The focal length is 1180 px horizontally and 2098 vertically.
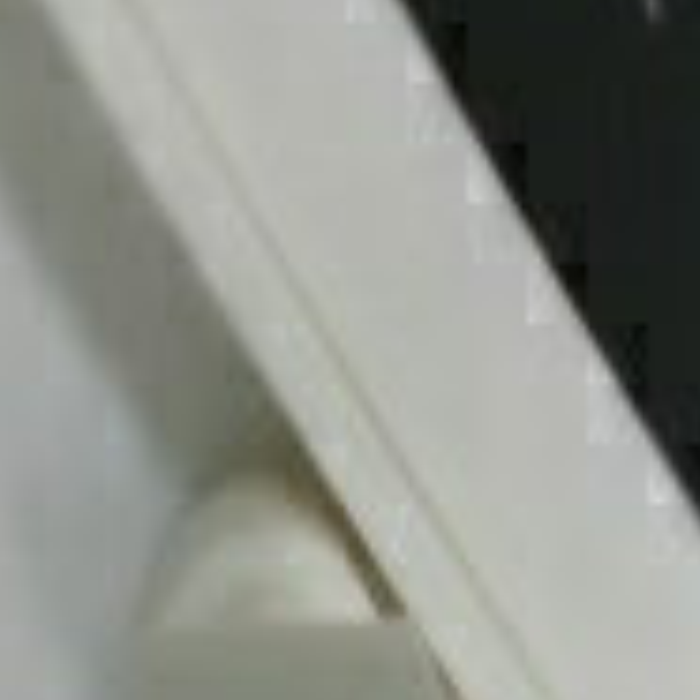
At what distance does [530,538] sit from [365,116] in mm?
32

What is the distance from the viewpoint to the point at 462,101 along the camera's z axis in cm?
16.1

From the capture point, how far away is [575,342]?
13.5cm

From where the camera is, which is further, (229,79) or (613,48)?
(613,48)

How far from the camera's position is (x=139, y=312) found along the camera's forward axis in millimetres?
154

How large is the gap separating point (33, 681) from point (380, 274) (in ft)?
0.193

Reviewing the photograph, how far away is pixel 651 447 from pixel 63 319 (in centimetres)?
7.3

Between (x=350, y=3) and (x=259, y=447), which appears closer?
(x=350, y=3)

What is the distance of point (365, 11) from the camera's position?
0.428 ft

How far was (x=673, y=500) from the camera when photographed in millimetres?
138

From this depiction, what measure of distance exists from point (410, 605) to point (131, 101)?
0.144ft

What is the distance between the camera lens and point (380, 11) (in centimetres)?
13.1

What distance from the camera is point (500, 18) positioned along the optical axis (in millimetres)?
162

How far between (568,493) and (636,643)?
0.042 feet

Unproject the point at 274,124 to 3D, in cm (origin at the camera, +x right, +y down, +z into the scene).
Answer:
(-0.8, -1.4, 12.9)

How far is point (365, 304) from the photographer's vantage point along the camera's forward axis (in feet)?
0.432

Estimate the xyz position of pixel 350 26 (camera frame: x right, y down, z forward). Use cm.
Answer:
(0.0, -2.0, 13.0)

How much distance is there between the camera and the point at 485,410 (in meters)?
0.134

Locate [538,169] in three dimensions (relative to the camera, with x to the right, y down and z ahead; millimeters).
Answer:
(25, -13, 163)

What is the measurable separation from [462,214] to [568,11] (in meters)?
0.039

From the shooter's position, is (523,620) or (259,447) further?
(259,447)
